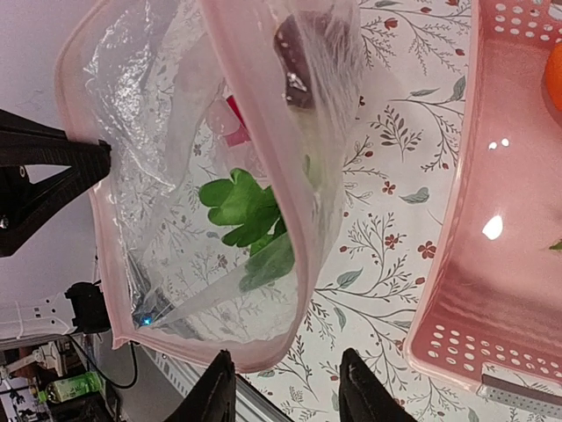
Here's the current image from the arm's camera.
How far does the camera sit from the pink lattice basket @ (490,309)?
20.9 cm
Compute the lateral displacement of the pink lattice basket @ (490,309) from the center of the fingertips.
18.2 cm to the right
